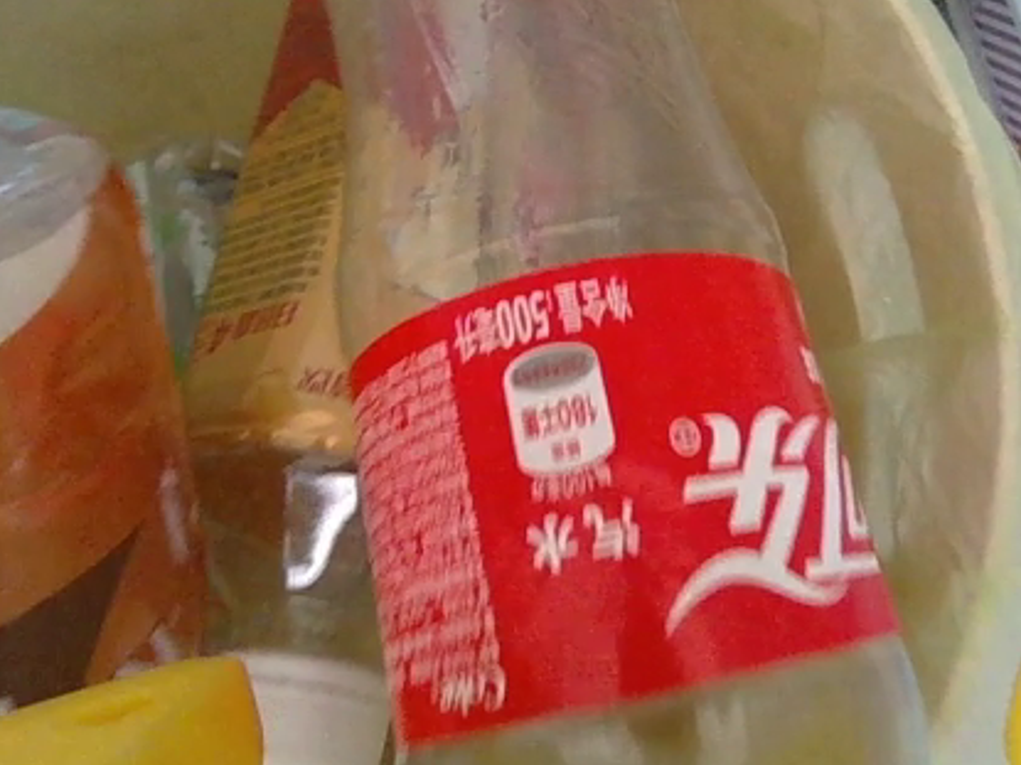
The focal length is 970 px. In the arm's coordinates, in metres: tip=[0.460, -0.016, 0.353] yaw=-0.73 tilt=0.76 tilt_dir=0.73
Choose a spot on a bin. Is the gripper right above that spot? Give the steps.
Bin: at (923, 239)
Where the gripper would land: (629, 703)
Offset right in the picture ~ 0.056 m
Offset up in the picture ~ 0.070 m
Picture right, in the arm's axes = (cos(yaw), sin(yaw)) = (cos(-0.73), sin(-0.73)) = (0.745, -0.667)
Picture up, in the arm's axes = (-sin(yaw), cos(yaw)) = (0.667, 0.745)
Move = offset right * picture right + offset up * picture up = 0.056 * (0.745, -0.667) + 0.070 * (0.667, 0.745) = (0.088, 0.015) m
Goal = tip + move = (0.460, -0.016) + (0.088, 0.015) = (0.548, -0.001) m
Length of the move = sqrt(0.088**2 + 0.015**2) = 0.089 m
Lined up (within 0.02 m)? 0.089 >= 0.02, so no
